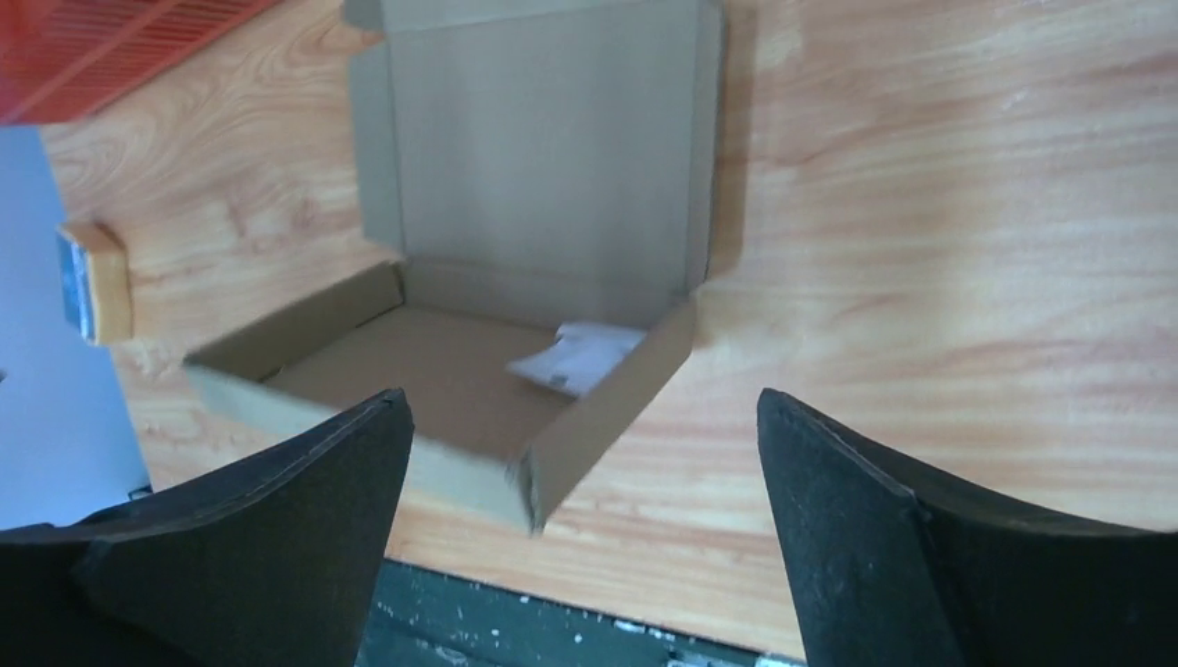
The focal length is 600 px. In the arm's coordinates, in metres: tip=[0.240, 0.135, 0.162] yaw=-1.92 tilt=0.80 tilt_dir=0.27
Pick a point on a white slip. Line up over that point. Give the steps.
White slip: at (577, 355)
Going straight down, the gripper lands at: (743, 297)
Gap right in the picture ~ -0.067 m
Gap up in the picture ~ -0.027 m
Picture right, in the arm's axes = (cos(yaw), sin(yaw)) = (cos(-1.92), sin(-1.92)) = (-0.342, -0.940)
Picture up, in the arm's axes = (-sin(yaw), cos(yaw)) = (0.940, -0.342)
Move = gap right * picture right + gap up * picture up = -0.067 * (-0.342, -0.940) + (-0.027) * (0.940, -0.342) = (-0.002, 0.072) m
New position = tip + move = (0.240, 0.135) + (-0.002, 0.072) = (0.238, 0.207) m
Distance to move = sqrt((-0.002)**2 + 0.072**2) = 0.072 m
Already lined up (within 0.02 m)? 0.072 >= 0.02, so no
